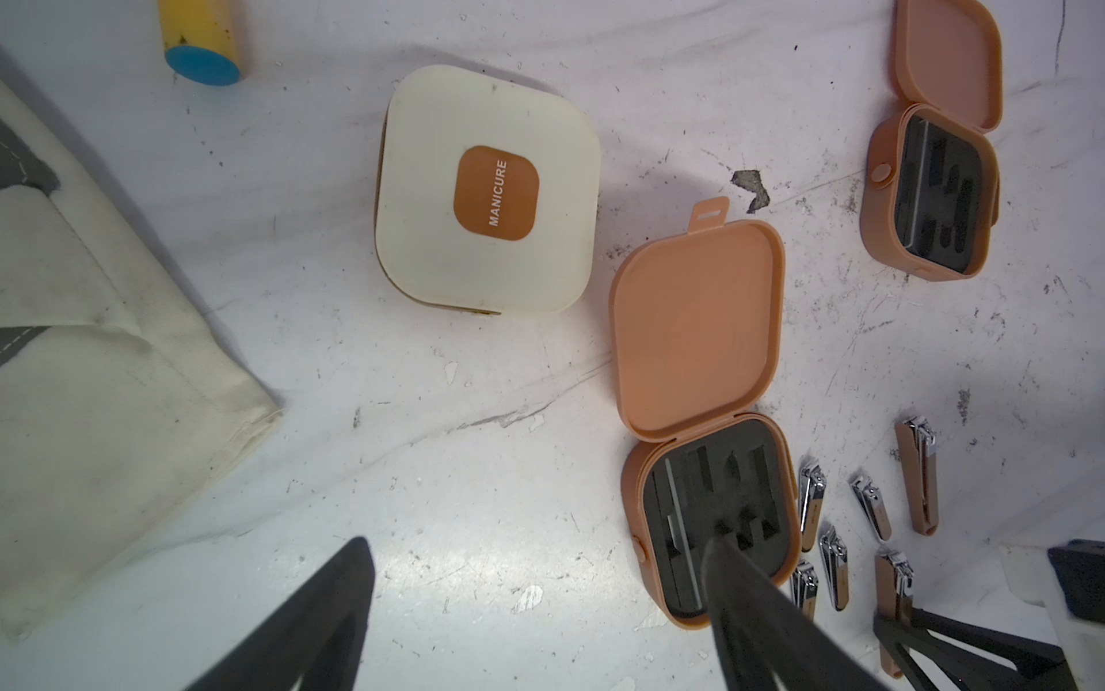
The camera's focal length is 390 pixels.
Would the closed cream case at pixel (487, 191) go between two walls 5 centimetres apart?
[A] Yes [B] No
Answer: B
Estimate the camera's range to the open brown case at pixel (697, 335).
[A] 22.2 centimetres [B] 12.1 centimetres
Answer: A
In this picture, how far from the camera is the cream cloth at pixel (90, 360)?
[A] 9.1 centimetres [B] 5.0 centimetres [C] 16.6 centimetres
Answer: C
